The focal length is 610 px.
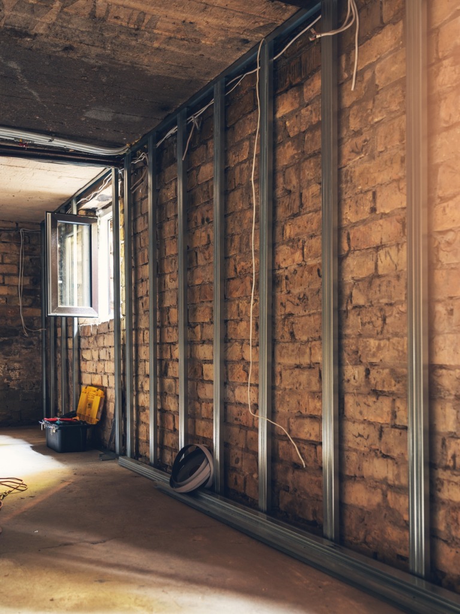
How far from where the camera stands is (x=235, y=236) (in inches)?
153

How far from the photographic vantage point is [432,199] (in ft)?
8.01

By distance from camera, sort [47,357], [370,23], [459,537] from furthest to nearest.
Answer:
1. [47,357]
2. [370,23]
3. [459,537]

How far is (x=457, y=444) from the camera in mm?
2316

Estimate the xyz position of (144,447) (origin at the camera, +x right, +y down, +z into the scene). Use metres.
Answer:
(-0.74, 1.21, 5.27)

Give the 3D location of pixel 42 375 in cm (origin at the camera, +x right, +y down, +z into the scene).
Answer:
(-263, 96, 859)

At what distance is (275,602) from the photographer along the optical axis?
2.43m

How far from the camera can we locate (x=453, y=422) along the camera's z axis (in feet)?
7.66

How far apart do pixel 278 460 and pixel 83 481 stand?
197 cm

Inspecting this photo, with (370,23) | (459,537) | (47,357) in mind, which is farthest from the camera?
(47,357)

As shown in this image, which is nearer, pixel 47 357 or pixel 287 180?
pixel 287 180

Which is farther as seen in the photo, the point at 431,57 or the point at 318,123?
the point at 318,123

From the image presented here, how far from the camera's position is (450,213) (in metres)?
2.37

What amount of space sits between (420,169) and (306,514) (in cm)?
180

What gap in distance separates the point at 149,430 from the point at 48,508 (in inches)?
50.8

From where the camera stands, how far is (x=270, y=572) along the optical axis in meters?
2.73

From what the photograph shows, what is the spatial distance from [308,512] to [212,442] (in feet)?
3.65

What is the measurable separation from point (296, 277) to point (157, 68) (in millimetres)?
1749

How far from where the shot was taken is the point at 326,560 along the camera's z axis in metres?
2.73

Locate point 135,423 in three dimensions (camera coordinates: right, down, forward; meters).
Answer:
(-0.84, 1.04, 5.45)

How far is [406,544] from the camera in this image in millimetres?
2545

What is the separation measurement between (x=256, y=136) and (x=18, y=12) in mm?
1451

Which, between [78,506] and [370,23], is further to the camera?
[78,506]
